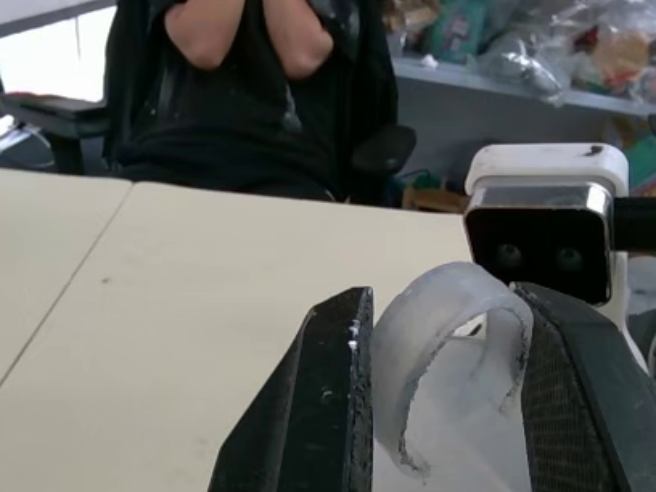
Q: Can you tell how far the seated person at <259, 16> is from the camera? Give it in mm. Return JSON.
A: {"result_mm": 1108}
Q: Work out whether the spot at pixel <52, 147> or the spot at pixel <188, 467> is the more distant one. Return JSON.
A: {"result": "spot at pixel <52, 147>"}
Q: Would the spot at pixel <375, 357> be more than 160 millimetres from the camera in this shot? Return JSON.
A: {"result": false}
